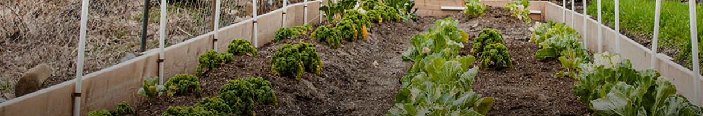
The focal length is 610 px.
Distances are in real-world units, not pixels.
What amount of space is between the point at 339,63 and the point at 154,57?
70.0 inches

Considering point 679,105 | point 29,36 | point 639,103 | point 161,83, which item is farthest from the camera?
point 29,36

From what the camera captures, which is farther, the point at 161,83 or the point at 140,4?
the point at 140,4

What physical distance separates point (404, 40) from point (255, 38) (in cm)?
249

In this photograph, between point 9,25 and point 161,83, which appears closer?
point 161,83

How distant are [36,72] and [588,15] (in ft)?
21.0

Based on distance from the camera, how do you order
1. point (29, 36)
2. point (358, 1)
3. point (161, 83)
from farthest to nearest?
point (358, 1) → point (29, 36) → point (161, 83)

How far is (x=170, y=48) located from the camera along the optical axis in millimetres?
4107

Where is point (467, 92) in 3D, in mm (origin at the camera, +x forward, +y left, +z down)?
(3050, -585, 173)

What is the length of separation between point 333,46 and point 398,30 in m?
2.60

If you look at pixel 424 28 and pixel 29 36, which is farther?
pixel 424 28

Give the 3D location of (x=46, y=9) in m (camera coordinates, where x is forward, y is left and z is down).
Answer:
(5.03, 2.32, -0.37)

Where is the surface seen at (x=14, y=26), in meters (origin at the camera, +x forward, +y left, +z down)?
(4.91, 2.49, -0.23)

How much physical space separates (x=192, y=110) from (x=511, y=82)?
2361 mm

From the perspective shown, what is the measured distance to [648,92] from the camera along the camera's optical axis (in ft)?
8.28

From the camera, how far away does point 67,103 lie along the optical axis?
3.07m

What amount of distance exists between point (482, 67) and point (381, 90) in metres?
0.80

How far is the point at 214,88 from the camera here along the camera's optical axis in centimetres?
384

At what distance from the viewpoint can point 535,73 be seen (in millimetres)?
4523

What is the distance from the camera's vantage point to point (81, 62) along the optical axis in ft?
10.3

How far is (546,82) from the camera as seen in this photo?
13.7 feet

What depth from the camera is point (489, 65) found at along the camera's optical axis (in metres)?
4.78

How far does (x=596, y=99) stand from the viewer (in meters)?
2.73
